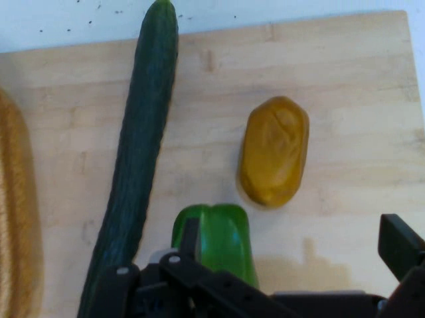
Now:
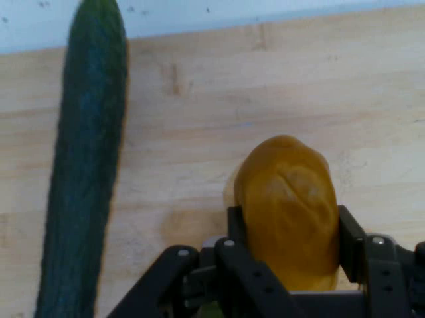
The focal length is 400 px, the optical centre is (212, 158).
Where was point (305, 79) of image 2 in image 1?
[301, 62]
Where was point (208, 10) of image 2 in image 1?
[235, 17]
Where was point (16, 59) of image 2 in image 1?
[99, 47]
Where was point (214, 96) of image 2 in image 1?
[236, 73]
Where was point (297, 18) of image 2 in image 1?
[297, 21]
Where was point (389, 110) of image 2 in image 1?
[360, 82]
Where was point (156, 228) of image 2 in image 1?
[192, 162]
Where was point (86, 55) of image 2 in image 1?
[152, 39]
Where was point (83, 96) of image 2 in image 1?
[148, 65]
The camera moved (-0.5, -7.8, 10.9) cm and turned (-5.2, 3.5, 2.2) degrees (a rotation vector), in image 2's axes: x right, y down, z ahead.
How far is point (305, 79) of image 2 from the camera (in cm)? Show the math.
Match in image 1: (301, 62)
Lens distortion: small
Without the rotation = (301, 62) rotated by (5.2, -3.5, -2.2) degrees = (273, 21)
Parallax in y = 21 - 79 = -58 px
Pixels from centre = 21 - 158 = -137 px
Depth = (focal length * move down - pixels from centre * move ahead) / parallax = (400 * (-7.8) - (-137) * 10.9) / (-58) = (-3120 - (-1493.3)) / (-58) = -1626.7 / (-58) = 28.0 cm
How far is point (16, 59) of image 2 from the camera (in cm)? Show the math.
Match in image 1: (99, 47)
Lens distortion: small
Without the rotation = (99, 47) rotated by (5.2, -3.5, -2.2) degrees = (63, 9)
Parallax in y = 9 - 59 = -50 px
Pixels from centre = 9 - 158 = -149 px
Depth = (focal length * move down - pixels from centre * move ahead) / parallax = (400 * (-7.8) - (-149) * 10.9) / (-50) = (-3120 - (-1624.1)) / (-50) = -1495.9 / (-50) = 29.9 cm
